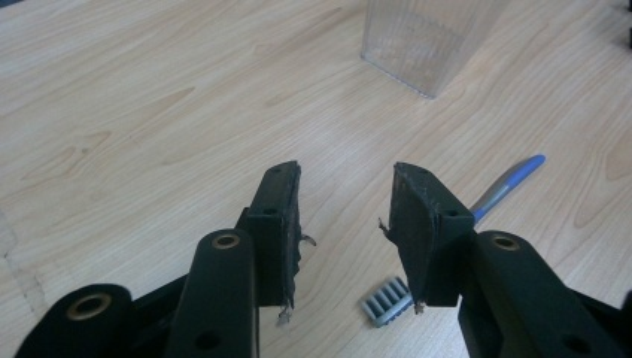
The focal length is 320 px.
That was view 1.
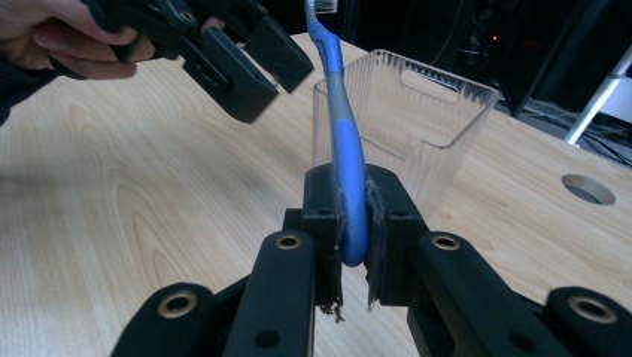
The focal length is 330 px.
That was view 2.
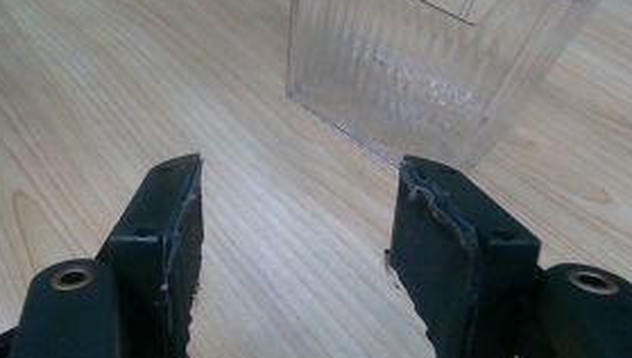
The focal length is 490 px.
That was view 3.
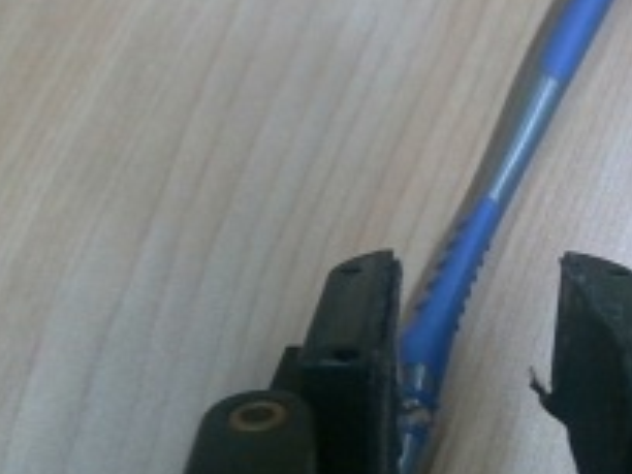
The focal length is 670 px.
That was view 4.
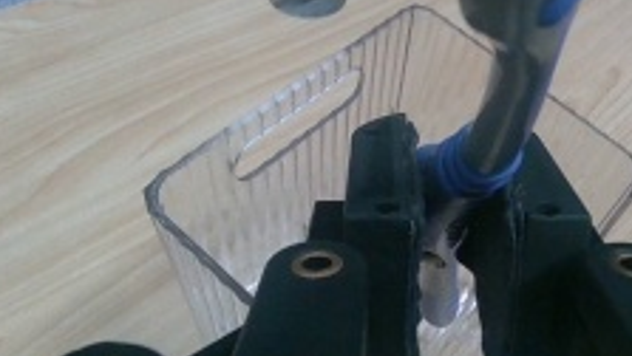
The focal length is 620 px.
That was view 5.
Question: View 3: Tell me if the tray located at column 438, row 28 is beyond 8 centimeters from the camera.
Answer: yes

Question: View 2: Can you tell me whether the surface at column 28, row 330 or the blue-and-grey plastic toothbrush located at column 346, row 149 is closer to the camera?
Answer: The blue-and-grey plastic toothbrush located at column 346, row 149 is closer to the camera.

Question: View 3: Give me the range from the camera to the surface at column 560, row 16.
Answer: Approximately 16.1 centimeters.

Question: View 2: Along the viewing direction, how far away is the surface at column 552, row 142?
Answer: Its depth is about 41.9 centimeters.

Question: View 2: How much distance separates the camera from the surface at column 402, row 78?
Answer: Estimated at 28.8 centimeters.

